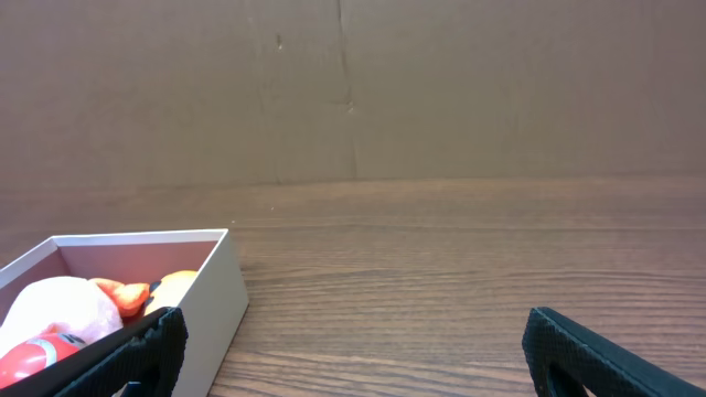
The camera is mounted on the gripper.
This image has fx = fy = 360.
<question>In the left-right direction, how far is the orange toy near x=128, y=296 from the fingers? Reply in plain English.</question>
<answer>The side offset from the fingertips to the orange toy near x=128, y=296 works out to 21.6 cm to the left.</answer>
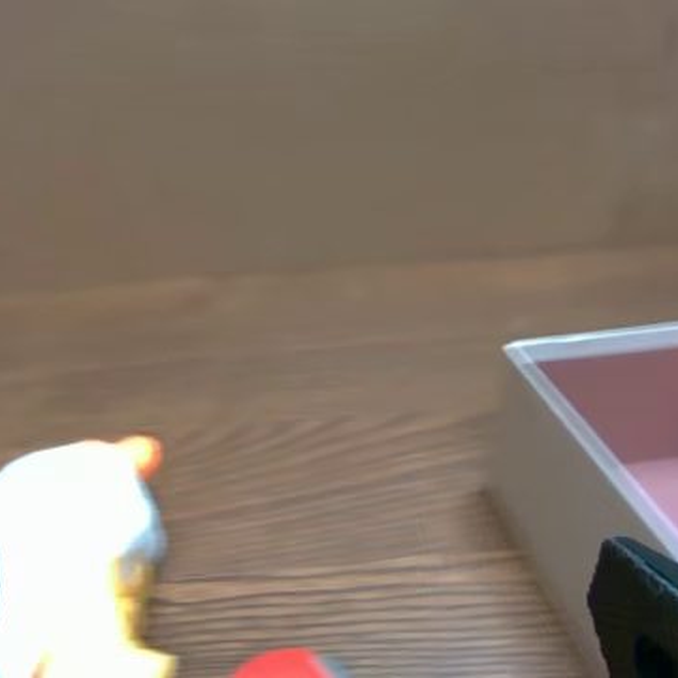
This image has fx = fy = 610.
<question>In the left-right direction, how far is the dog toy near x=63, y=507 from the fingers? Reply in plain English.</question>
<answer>The side offset from the fingertips to the dog toy near x=63, y=507 works out to 9.7 cm to the left.</answer>
